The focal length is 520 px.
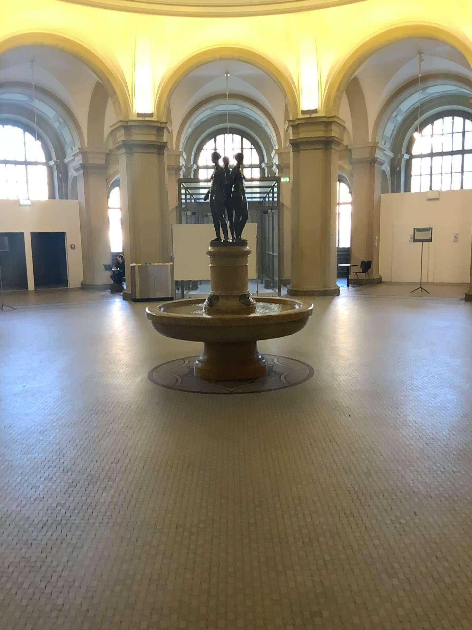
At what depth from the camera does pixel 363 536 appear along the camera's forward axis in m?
2.72

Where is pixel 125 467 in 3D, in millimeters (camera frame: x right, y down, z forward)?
(-755, 1097, 3596)

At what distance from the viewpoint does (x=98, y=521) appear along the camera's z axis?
292cm

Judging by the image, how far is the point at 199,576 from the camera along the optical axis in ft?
7.96

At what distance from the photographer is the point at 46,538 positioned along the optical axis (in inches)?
109

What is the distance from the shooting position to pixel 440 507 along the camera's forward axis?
302cm

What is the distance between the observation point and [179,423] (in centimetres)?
446

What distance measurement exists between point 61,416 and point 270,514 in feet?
7.96

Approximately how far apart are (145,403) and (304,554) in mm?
2700

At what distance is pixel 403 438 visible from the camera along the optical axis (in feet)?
13.2

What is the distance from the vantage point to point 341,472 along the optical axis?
3.47 meters

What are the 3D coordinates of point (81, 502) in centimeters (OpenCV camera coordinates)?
(-92, 116, 314)

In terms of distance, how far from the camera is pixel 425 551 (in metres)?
2.59

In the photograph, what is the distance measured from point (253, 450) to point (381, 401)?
1.57 meters

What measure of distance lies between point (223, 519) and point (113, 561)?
644 mm

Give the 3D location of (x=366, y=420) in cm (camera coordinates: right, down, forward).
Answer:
(110, 95, 439)
